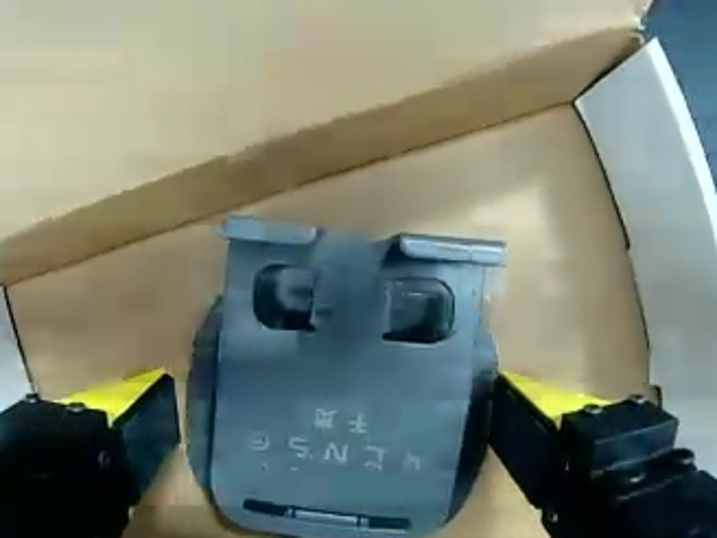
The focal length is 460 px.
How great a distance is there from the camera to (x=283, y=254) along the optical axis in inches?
3.69

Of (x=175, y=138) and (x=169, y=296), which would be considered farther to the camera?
(x=169, y=296)

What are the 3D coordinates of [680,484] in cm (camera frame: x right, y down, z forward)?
(5.3, 3.7, 5.6)

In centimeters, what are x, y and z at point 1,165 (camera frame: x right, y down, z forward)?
(-7.3, -1.9, 7.2)

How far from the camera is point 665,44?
4.51 inches

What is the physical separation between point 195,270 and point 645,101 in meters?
0.118

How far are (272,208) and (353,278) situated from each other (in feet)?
0.113

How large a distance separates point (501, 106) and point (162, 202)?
80 millimetres

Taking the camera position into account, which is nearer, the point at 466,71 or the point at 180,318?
the point at 466,71

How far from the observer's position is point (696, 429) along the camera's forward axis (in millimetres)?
98

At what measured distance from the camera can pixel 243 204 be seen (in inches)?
4.48

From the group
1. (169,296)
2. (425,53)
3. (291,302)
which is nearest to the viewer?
(425,53)

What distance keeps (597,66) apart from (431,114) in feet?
0.143

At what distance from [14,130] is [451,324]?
0.099 m

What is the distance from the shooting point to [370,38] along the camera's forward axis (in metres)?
0.072

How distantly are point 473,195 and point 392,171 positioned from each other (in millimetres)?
22

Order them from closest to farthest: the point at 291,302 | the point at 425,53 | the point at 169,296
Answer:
1. the point at 425,53
2. the point at 291,302
3. the point at 169,296

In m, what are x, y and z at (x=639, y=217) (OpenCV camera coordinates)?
(0.073, -0.011, 0.103)

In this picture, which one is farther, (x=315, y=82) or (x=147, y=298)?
(x=147, y=298)

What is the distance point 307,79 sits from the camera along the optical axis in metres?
0.075

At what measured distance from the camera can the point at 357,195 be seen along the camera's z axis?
115mm

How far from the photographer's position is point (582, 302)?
11.5 cm

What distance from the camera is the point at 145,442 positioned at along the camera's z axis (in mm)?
90
